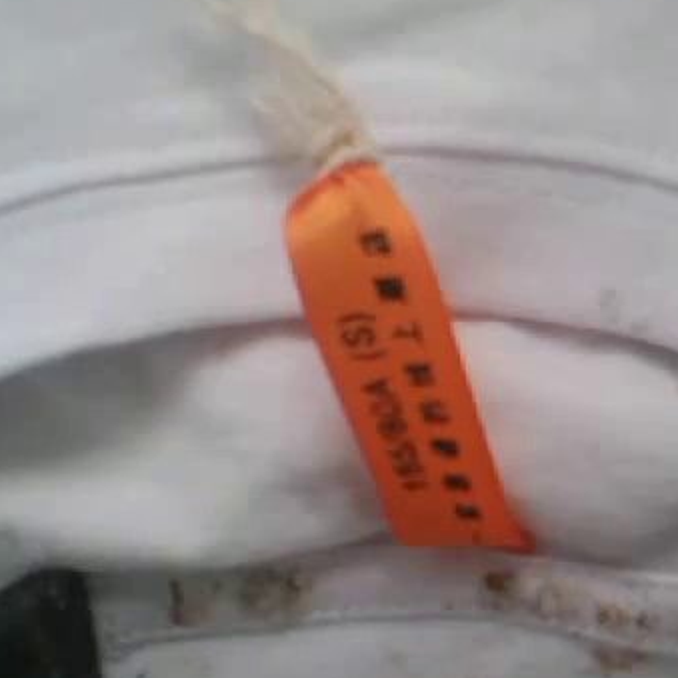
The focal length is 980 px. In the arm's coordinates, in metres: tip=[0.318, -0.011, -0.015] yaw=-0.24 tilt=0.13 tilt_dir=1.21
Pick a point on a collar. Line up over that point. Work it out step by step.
Collar: pixel (633, 219)
Going straight down, the gripper lands at: (479, 601)
Error right in the picture ≈ 0.017 m
Error up in the picture ≈ 0.049 m
Picture right, in the arm's axes = (cos(yaw), sin(yaw)) = (cos(-0.24), sin(-0.24)) = (0.971, -0.238)
Picture up, in the arm's axes = (-sin(yaw), cos(yaw)) = (0.238, 0.971)
Move = error right × picture right + error up × picture up = 0.017 × (0.971, -0.238) + 0.049 × (0.238, 0.971) = (0.028, 0.044) m
Goal = tip + move = (0.318, -0.011) + (0.028, 0.044) = (0.346, 0.033) m
Distance to move = √(0.028² + 0.044²) = 0.052 m
Lined up before the move (within 0.02 m)? 0.052 ≥ 0.02, so no
